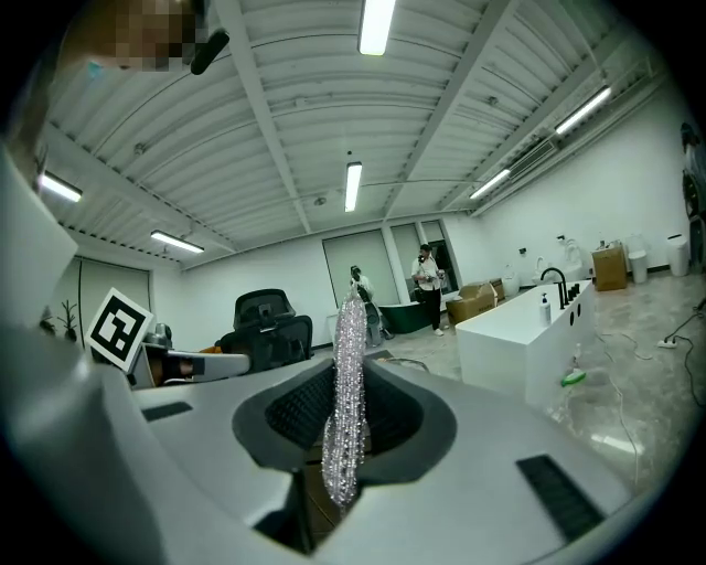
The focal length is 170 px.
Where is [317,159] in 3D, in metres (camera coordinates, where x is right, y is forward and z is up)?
(-0.462, 1.933, 1.596)

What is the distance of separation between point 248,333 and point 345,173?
2.547m

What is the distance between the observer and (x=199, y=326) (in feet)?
10.592

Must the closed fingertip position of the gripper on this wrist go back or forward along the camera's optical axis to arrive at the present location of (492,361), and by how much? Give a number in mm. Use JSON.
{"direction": "forward", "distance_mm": 760}

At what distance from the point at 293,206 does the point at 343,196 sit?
95.5 cm

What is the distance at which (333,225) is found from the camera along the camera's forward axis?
3.811 metres

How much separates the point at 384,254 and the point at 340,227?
1302 millimetres

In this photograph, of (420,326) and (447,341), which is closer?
(447,341)

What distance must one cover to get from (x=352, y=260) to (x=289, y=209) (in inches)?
74.26

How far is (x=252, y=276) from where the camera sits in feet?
11.774

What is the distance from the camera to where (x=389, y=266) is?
13.694 ft

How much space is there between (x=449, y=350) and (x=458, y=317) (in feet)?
3.347

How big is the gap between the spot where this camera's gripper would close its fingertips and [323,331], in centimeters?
373.4

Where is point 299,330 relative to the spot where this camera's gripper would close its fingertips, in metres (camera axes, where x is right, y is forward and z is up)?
(-0.299, 0.821, -0.253)

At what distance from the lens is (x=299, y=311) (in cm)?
360.4

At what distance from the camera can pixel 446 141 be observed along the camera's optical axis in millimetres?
1904

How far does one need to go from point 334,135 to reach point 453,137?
179.0 centimetres

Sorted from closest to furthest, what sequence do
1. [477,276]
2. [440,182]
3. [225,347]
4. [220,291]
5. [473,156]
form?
[225,347] → [473,156] → [440,182] → [220,291] → [477,276]

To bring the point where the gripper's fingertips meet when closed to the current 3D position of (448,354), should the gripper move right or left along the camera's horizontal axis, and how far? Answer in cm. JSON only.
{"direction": "right", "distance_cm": 125.6}

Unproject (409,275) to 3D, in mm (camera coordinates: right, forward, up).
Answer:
(1504, 4168, 79)

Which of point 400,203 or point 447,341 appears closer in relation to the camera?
point 447,341

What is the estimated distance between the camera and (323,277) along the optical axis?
12.467 ft

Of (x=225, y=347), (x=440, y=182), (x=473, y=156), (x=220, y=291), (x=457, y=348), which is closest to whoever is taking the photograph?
(x=225, y=347)

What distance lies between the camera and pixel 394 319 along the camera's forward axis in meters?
3.381

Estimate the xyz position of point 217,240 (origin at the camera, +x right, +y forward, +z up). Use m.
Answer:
(-2.753, 2.844, 0.790)

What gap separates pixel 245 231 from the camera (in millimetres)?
3142
